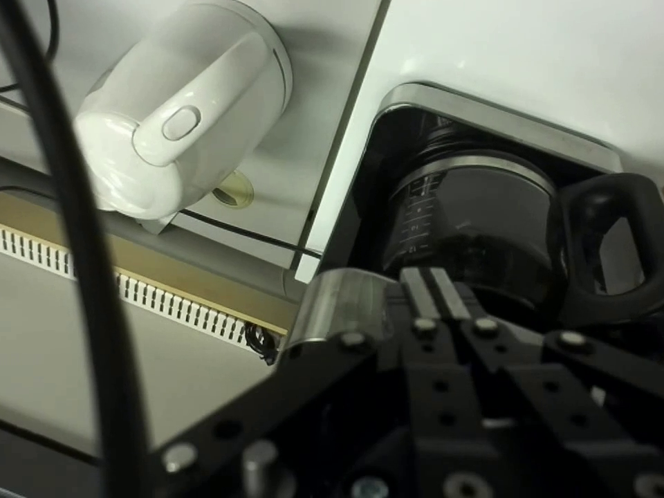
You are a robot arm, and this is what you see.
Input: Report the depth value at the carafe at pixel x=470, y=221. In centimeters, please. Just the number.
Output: 31.7
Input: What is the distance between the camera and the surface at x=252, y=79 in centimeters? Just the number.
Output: 42.1
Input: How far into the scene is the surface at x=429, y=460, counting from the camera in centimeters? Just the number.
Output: 7.7
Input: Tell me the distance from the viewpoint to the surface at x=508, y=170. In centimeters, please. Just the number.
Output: 34.8
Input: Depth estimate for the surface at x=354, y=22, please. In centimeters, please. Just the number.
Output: 51.6
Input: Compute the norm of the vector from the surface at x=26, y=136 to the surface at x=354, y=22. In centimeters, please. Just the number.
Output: 49.2
